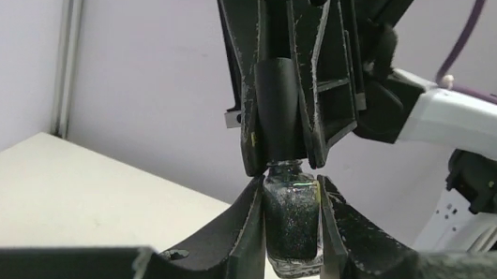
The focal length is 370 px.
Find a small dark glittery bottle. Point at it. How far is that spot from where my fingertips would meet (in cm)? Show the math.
Where the fingertips would meet: at (292, 183), depth ≈ 14.9 cm
Small dark glittery bottle: at (293, 235), depth ≈ 12.0 cm
Ahead = object depth − fingertip depth = 12.0 − 14.9 = -2.9 cm
Right of the fingertips ≈ 0.0 cm
Down from the fingertips ≈ 1.3 cm
Total distance = √(ahead² + right² + down²) = √((-2.9)² + 0.0² + 1.3²) = 3.2 cm
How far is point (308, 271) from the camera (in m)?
0.123
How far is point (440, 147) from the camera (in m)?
0.792
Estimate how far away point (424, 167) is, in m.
0.814
